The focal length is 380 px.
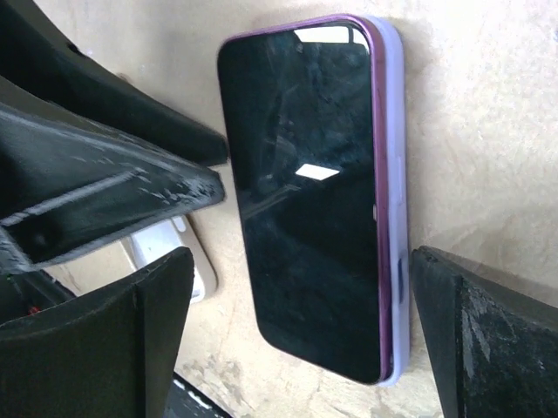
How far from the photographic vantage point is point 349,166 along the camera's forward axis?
0.429 ft

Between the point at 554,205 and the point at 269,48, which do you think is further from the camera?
the point at 269,48

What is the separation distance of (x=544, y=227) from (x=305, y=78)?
9.4 cm

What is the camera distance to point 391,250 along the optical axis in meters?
0.135

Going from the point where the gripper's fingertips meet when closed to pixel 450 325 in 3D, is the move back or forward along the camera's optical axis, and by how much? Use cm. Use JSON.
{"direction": "back", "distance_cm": 4.2}

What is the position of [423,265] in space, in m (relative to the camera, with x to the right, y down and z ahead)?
(0.052, 0.020, 0.132)

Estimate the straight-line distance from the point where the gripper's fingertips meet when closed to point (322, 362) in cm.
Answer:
5.8

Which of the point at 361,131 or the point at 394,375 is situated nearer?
the point at 361,131

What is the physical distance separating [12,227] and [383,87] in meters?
0.141

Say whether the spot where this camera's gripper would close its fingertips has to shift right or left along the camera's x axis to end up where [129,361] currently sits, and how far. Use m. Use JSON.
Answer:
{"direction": "left", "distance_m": 0.047}

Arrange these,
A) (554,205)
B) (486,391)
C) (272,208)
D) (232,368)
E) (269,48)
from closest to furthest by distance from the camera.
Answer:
(486,391)
(554,205)
(269,48)
(272,208)
(232,368)

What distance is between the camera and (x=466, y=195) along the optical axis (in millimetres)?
130

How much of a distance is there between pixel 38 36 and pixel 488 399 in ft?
0.654

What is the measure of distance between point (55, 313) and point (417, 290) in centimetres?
11.4

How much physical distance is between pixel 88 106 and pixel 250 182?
7.9 cm

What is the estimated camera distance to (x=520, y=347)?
0.232 ft

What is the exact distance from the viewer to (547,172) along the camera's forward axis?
11.2 centimetres

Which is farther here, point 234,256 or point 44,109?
point 234,256

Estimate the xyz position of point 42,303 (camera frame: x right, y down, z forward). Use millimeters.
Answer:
(-264, 106, 438)

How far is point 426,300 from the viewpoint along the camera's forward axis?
0.418ft

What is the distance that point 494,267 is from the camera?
0.429 ft

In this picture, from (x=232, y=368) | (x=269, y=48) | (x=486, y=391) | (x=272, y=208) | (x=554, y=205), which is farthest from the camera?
(x=232, y=368)

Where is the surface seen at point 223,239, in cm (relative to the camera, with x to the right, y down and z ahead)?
(-3.2, 1.8, 22.4)

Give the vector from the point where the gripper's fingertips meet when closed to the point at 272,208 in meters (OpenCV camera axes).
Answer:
(-0.012, -0.018, 0.012)

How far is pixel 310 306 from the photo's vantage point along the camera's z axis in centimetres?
16.4

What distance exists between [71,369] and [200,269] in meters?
0.159

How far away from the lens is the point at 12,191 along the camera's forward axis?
0.146 metres
